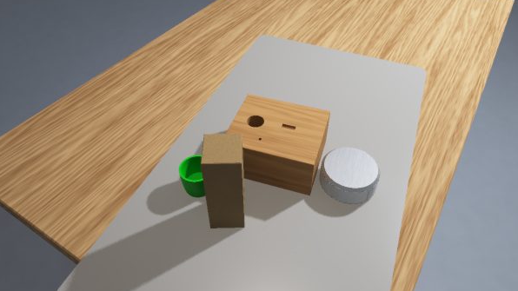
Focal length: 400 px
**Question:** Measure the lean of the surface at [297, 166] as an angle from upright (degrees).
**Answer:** 1°

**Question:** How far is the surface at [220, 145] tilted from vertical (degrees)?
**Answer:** 90°

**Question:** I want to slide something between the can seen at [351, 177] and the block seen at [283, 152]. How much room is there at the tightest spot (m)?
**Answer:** 0.005m

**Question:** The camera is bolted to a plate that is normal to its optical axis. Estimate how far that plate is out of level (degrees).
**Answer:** 44°

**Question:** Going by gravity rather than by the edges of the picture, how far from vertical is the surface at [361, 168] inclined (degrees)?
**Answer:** 90°

